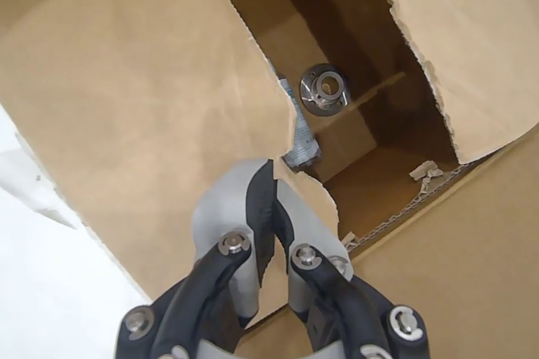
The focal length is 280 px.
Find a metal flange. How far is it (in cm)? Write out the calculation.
Pixel: (323, 89)
Opposite edges: (309, 67), (335, 113)
Size in the image = √((335 − 309)² + (113 − 67)²) = 53 px
Actual size ≈ 5.8 cm
Distance from the camera = focal length × actual size ÷ size in the image = 280 × 5.8 ÷ 53 = 30.6 cm
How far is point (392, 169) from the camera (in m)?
0.22
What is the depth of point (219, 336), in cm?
7.7
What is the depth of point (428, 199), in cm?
15.5
